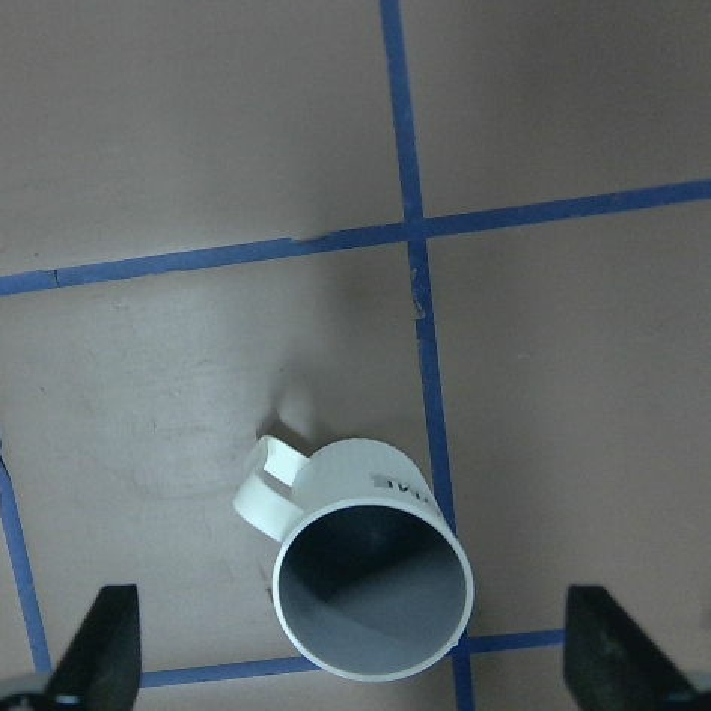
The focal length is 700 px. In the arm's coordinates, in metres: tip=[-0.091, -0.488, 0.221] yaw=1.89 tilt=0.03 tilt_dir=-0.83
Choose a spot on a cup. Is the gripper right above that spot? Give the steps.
Cup: pixel (384, 609)
Going straight down, the gripper lands at: (329, 407)
Offset right in the picture ≈ 0.026 m
Offset up in the picture ≈ -0.094 m
Picture right, in the arm's axes = (cos(yaw), sin(yaw)) = (cos(1.89), sin(1.89)) = (-0.314, 0.949)
Picture up, in the arm's axes = (-sin(yaw), cos(yaw)) = (-0.949, -0.314)
Move = offset right × picture right + offset up × picture up = 0.026 × (-0.314, 0.949) + (-0.094) × (-0.949, -0.314) = (0.081, 0.054) m
Goal = tip + move = (-0.091, -0.488) + (0.081, 0.054) = (-0.010, -0.434) m
Distance to move = √(0.081² + 0.054²) = 0.097 m
Lined up (within 0.02 m)? 0.097 ≥ 0.02, so no
